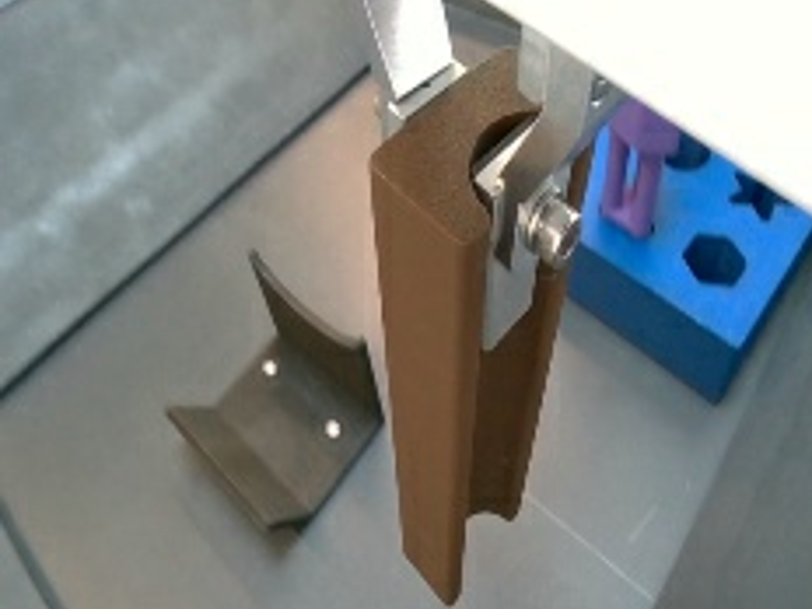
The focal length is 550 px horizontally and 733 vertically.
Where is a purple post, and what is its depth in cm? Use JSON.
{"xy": [638, 127], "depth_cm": 35.5}
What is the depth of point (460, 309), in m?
0.119
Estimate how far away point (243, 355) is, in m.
0.467
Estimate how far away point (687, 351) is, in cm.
38.7
